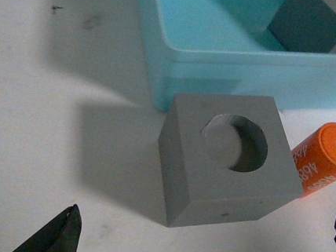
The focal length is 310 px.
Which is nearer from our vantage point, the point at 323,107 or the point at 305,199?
the point at 305,199

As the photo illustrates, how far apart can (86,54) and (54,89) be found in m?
0.059

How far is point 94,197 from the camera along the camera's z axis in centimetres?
27.5

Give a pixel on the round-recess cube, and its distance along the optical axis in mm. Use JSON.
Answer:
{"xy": [224, 157], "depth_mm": 235}

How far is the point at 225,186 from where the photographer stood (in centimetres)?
21.3

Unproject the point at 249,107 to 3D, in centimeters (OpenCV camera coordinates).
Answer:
(6.6, -1.5, 25.4)

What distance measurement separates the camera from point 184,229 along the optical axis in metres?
0.275

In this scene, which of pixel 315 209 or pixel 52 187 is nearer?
pixel 52 187

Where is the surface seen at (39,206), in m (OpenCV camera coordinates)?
(-0.108, 0.068, 0.262)

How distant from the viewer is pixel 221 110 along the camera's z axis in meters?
0.245

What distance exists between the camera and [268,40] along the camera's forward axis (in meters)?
0.424

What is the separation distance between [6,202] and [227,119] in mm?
195

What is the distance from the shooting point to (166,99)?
0.308 metres

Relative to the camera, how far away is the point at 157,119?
1.083 feet

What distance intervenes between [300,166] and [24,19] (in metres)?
0.334

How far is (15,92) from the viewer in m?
0.314

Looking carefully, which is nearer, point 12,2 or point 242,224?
point 242,224

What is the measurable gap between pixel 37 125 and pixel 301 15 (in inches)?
12.84
